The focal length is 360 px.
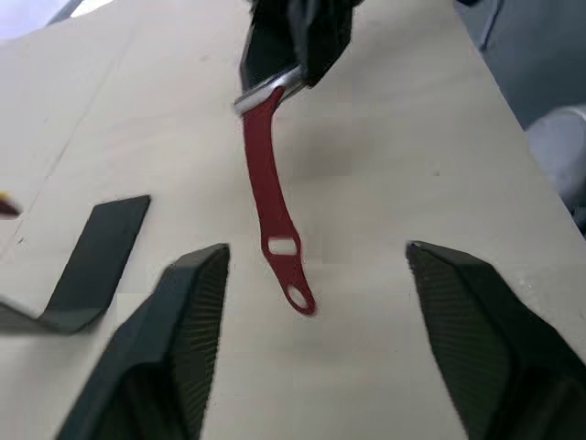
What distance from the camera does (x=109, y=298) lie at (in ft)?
0.870

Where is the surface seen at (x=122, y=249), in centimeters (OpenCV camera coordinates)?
(-13.9, 2.5, 29.3)

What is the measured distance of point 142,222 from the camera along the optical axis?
1.022 feet

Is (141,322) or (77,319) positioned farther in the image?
(77,319)

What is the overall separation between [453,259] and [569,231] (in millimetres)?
152

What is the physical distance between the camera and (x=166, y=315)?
0.207ft

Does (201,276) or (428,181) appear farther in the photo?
(428,181)

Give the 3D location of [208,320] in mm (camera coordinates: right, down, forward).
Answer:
(-18, 22, 77)

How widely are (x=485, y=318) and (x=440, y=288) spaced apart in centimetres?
1.8

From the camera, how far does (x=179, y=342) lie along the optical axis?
0.198 ft

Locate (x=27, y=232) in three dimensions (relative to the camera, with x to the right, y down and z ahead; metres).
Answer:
(-0.272, 0.014, 0.364)

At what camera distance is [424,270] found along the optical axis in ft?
0.290

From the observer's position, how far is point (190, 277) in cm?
7.2

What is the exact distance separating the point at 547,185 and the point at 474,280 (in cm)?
18.0

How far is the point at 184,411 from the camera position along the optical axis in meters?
0.062

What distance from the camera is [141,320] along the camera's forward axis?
62 mm

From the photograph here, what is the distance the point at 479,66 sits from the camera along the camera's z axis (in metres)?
0.290

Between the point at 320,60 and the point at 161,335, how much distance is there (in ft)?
0.382

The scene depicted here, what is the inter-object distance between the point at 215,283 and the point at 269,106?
8.9 centimetres
